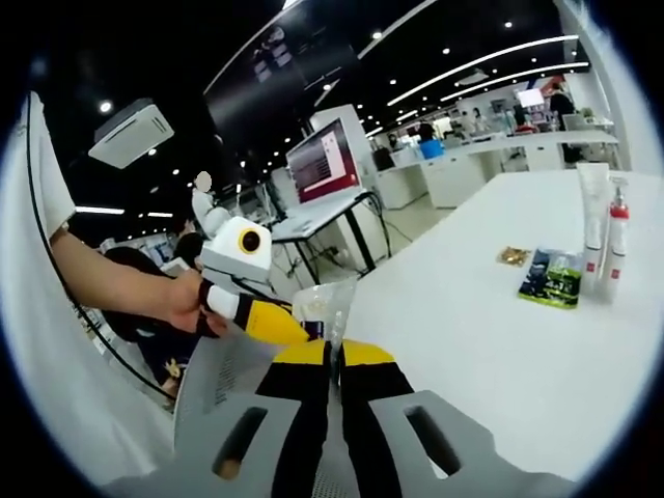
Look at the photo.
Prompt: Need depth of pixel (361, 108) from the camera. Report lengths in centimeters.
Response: 466.3 centimeters

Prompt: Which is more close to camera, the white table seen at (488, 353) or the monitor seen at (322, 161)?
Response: The white table

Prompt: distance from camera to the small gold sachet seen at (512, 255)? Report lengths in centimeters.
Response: 34.3 centimeters

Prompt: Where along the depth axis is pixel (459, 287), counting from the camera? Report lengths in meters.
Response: 0.353 meters

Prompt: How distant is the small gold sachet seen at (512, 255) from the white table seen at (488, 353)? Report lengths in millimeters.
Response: 245 millimeters

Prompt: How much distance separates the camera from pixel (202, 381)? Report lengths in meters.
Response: 0.160 meters

